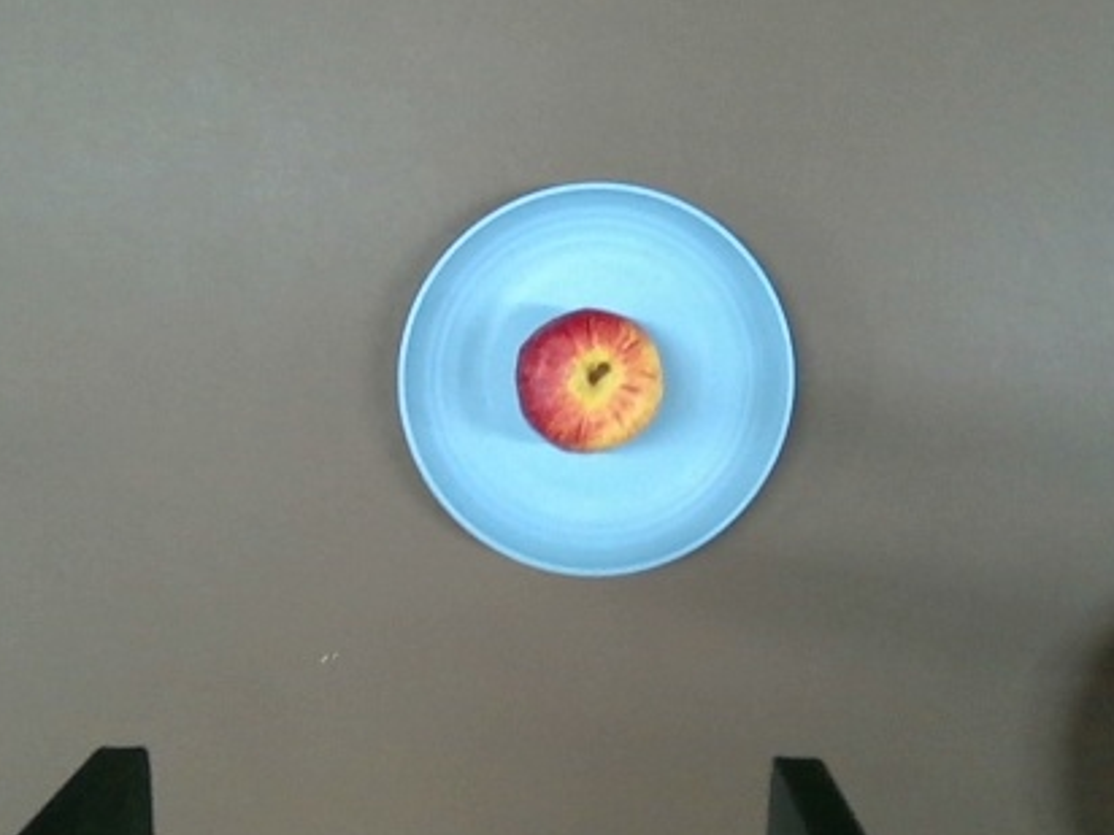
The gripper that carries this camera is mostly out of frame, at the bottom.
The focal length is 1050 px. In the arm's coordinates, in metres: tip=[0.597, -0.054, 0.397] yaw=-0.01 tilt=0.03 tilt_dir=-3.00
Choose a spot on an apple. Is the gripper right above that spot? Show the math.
Apple: at (588, 379)
Where the gripper would land: (530, 472)
Offset right in the image: about 0.029 m
Offset up in the image: about 0.051 m
Image right, in the arm's axes = (cos(yaw), sin(yaw)) = (cos(-0.01), sin(-0.01)) = (1.000, -0.010)
Image up, in the arm's axes = (-sin(yaw), cos(yaw)) = (0.010, 1.000)
Move = offset right * image right + offset up * image up = 0.029 * (1.000, -0.010) + 0.051 * (0.010, 1.000) = (0.030, 0.051) m
New position = tip + move = (0.597, -0.054) + (0.030, 0.051) = (0.627, -0.003) m
Length of the move = sqrt(0.030^2 + 0.051^2) = 0.059 m
Lined up (within 0.02 m)? 0.059 >= 0.02, so no
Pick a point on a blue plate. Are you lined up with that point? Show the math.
Blue plate: at (466, 398)
Where the gripper would land: (530, 472)
Offset right in the image: about -0.032 m
Offset up in the image: about 0.040 m
Image right, in the arm's axes = (cos(yaw), sin(yaw)) = (cos(-0.01), sin(-0.01)) = (1.000, -0.010)
Image up, in the arm's axes = (-sin(yaw), cos(yaw)) = (0.010, 1.000)
Move = offset right * image right + offset up * image up = -0.032 * (1.000, -0.010) + 0.040 * (0.010, 1.000) = (-0.032, 0.040) m
New position = tip + move = (0.597, -0.054) + (-0.032, 0.040) = (0.565, -0.014) m
Length of the move = sqrt((-0.032)^2 + 0.040^2) = 0.051 m
Lined up (within 0.02 m)? 0.051 >= 0.02, so no
